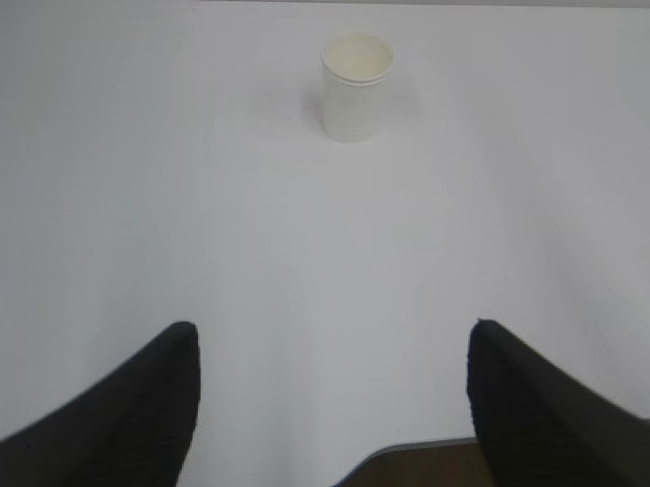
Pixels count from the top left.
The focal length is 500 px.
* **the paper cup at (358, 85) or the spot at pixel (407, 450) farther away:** the paper cup at (358, 85)
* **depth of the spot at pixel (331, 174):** 0.49 meters
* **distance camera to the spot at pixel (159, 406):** 0.09 meters
